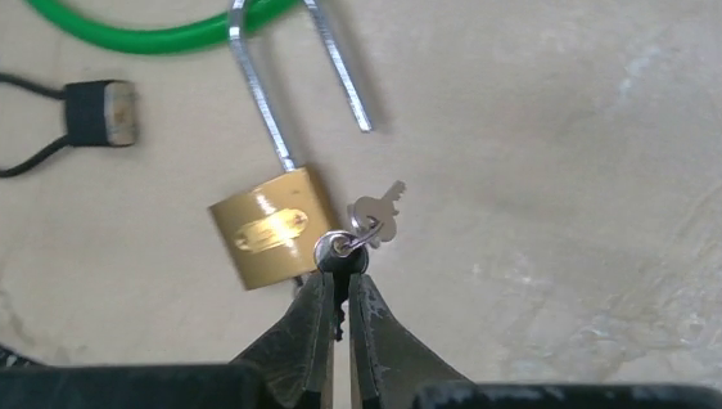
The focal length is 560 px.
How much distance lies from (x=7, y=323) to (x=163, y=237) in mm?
149

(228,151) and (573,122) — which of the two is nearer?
(573,122)

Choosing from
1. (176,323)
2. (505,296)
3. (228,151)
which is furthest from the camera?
(176,323)

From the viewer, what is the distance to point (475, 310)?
0.803ft

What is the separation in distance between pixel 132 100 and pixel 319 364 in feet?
0.790

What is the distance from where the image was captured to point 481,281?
0.791 feet

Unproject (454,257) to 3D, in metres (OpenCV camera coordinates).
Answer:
(0.040, 0.023, 0.243)

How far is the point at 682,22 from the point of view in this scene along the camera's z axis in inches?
7.76

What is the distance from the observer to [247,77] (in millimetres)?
244

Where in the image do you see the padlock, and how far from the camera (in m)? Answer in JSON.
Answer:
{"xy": [274, 227], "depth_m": 0.253}

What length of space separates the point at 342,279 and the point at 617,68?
138 millimetres

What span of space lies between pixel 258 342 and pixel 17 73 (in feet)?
0.966

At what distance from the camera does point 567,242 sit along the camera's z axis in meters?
0.226

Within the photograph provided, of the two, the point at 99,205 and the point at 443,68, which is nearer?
the point at 443,68

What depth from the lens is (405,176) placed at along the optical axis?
0.798ft

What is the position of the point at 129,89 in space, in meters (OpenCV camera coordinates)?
(-0.118, -0.059, 0.281)

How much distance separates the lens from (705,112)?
200 millimetres

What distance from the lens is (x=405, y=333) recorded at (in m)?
0.100

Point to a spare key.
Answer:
(377, 211)
